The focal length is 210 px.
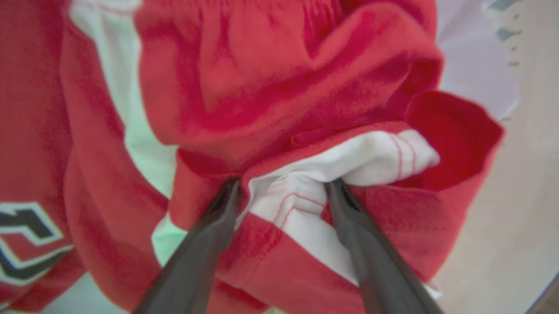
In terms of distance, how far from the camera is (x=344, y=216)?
0.263 feet

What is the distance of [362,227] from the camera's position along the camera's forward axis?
7.4 centimetres

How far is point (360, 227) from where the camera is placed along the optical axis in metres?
0.075

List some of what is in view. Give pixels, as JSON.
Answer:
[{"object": "clothing", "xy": [262, 87]}]
